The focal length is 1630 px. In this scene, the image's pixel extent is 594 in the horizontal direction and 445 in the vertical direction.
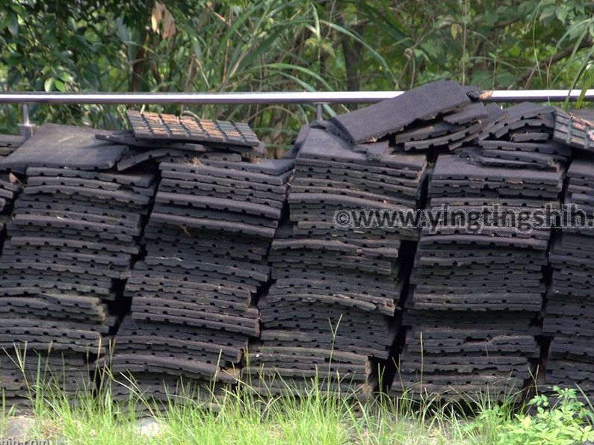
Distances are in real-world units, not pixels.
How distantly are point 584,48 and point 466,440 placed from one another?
6.83m

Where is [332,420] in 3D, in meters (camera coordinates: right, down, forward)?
(0.16, 0.91, 7.49)

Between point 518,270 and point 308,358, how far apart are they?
3.72 ft

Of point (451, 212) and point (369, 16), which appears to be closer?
point (451, 212)

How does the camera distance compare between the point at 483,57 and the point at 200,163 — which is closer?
the point at 200,163

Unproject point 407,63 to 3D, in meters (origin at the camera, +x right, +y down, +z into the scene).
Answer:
(0.88, -1.27, 13.00)

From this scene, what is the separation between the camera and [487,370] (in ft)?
26.0

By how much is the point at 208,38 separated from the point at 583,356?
5.74 m

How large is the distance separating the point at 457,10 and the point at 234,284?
6014 mm

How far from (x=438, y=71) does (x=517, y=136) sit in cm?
609

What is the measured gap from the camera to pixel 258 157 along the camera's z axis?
8669mm

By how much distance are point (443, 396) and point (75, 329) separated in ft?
6.22

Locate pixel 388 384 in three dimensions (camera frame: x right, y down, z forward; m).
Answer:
(0.47, 0.83, 8.39)

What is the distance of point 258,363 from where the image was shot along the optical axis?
823 cm

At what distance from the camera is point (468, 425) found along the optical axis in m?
7.00

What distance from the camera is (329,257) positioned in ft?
26.4

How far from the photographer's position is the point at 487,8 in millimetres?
13588

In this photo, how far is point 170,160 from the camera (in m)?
8.36

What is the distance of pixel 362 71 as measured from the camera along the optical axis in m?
14.6

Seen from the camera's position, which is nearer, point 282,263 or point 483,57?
point 282,263

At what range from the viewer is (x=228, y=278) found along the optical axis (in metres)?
8.22
